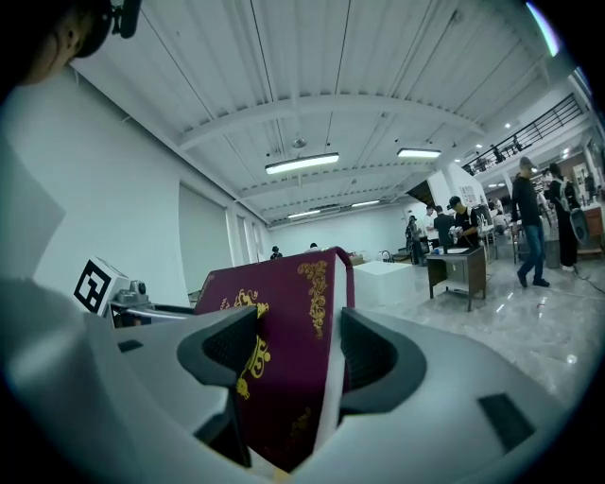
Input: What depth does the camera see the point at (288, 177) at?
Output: 301 cm.
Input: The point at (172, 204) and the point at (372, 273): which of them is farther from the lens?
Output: The point at (372, 273).
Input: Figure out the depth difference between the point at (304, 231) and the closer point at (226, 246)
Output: 211 cm.
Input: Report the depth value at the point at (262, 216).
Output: 438 cm.
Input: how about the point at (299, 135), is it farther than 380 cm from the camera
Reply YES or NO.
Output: NO.
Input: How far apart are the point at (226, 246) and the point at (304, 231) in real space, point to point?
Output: 273 cm.
